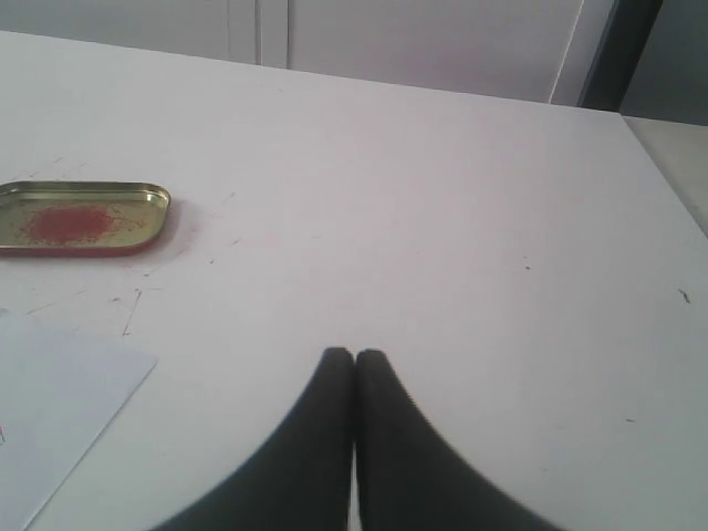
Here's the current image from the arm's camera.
The estimated depth of point (652,194) from the camera is 20.4 in.
Between point (37,208) and point (382,196), the lens is nearest to point (37,208).
From where the picture was taken, point (251,339) is about 13.0 in away.
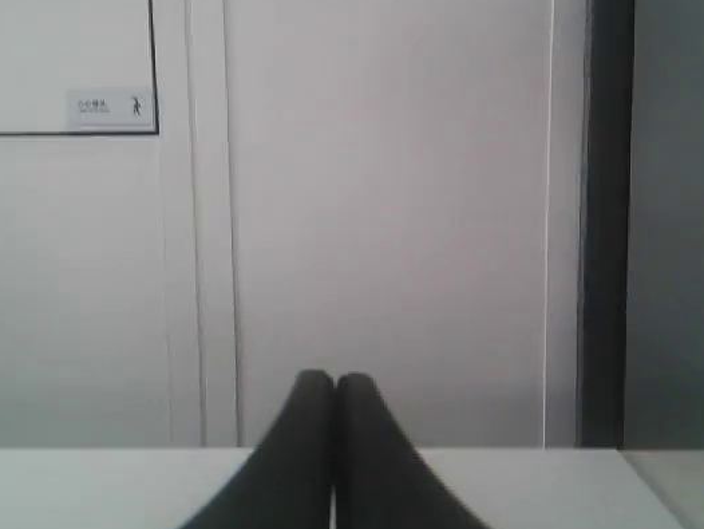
The estimated depth of point (173,310) from the camera is 37.9 in.
Between point (584,78) and point (703,208), the lens is nearest to point (703,208).
From where the picture was taken, point (249,237) is about 37.5 in away.
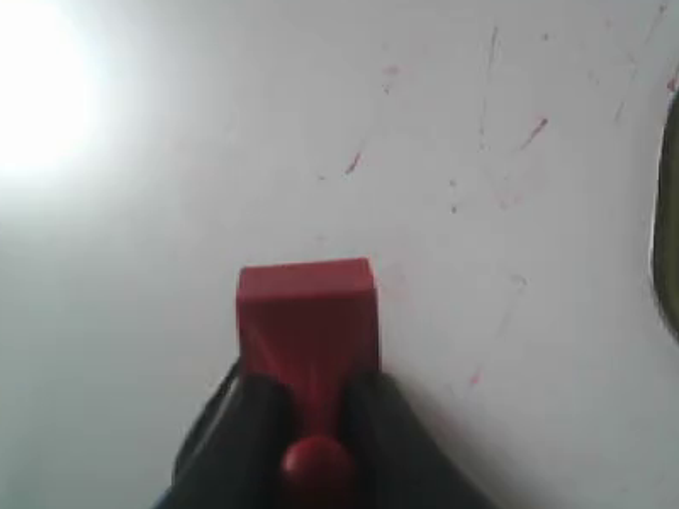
The estimated depth of point (189,36) from the camera is 14.0 in.
Between point (61,455) and point (637,270), the lens is nearest to point (637,270).
From where the picture was taken, point (330,141) is about 11.8 in away.
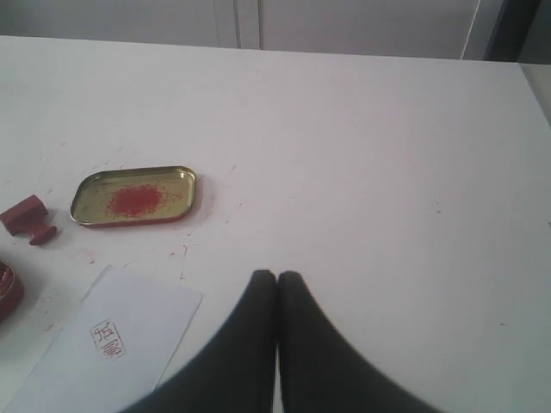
The estimated depth of point (520,85) from the camera is 25.2 in.
Between point (365,113) and point (489,270), the lens is nearest to point (489,270).
From where the picture was taken, point (151,295) is about 15.7 in away.
